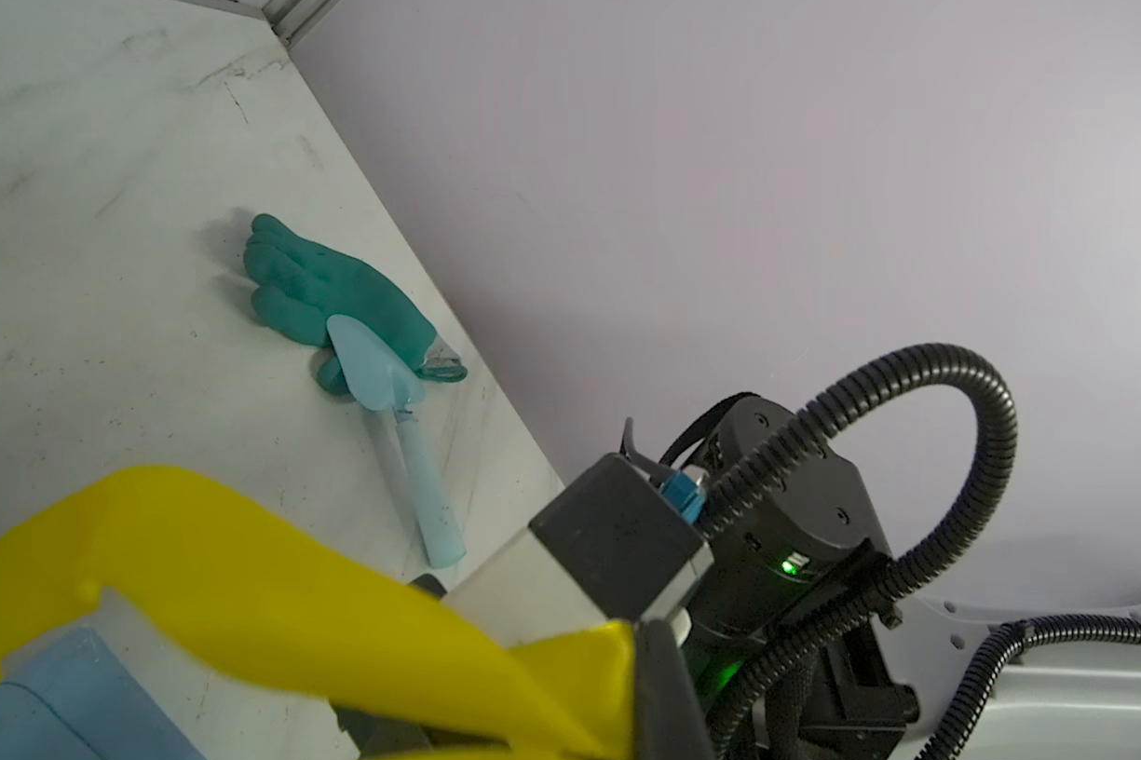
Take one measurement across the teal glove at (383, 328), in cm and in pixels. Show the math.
Actual span: about 20.4 cm
Endpoints: (243, 258), (466, 370)
Span in the image = sqrt((466 - 243)^2 + (370 - 258)^2) = 250 px
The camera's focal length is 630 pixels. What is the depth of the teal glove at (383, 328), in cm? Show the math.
Distance from the camera = focal length * actual span / span in the image = 630 * 20.4 / 250 = 51.4 cm
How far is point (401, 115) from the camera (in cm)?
67.6
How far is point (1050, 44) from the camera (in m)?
0.548
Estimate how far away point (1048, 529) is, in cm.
65.8
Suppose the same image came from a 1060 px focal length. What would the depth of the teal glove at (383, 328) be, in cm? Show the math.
Distance from the camera = focal length * actual span / span in the image = 1060 * 20.4 / 250 = 86.5 cm
